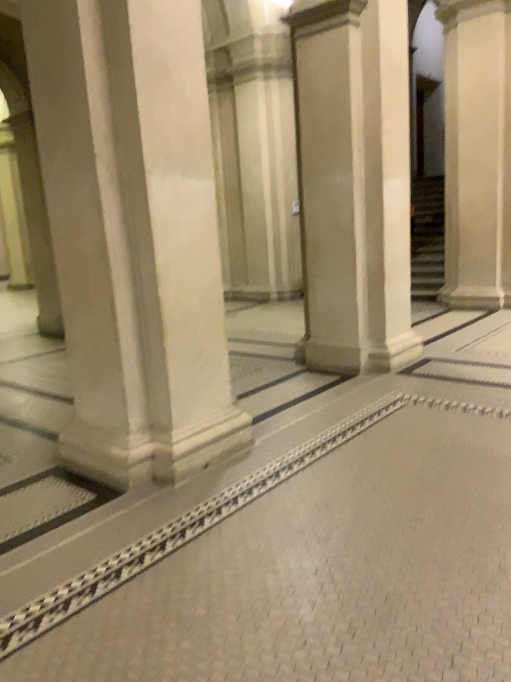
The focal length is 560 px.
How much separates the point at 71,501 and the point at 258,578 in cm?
135

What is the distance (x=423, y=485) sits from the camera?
3084 millimetres

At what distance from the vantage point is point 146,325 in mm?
3275

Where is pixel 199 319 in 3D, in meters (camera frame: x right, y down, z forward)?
(-0.34, -0.08, 3.46)

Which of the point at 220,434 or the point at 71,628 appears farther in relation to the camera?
the point at 220,434

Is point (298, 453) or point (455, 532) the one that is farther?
point (298, 453)

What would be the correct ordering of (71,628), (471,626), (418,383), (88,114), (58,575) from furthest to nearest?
(418,383), (88,114), (58,575), (71,628), (471,626)

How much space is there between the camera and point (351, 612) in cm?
211

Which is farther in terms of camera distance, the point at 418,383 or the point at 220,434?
the point at 418,383

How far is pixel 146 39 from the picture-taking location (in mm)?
3057

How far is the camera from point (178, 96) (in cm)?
317

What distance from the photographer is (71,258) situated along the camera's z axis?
3.27 metres

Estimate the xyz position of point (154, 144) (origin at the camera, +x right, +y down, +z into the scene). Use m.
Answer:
(-0.56, -1.05, 3.13)

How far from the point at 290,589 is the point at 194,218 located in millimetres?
2048

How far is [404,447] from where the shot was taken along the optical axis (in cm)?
361

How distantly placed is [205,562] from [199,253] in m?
1.73

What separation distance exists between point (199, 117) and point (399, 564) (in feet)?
8.38

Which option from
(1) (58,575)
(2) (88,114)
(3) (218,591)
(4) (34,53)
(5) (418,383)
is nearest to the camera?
(3) (218,591)

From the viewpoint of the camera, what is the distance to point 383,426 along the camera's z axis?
13.2ft

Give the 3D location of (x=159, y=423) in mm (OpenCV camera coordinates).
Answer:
(-567, 539, 3377)

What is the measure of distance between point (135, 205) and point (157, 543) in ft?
5.80

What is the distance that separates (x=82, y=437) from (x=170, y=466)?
0.62 m

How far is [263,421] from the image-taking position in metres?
4.25
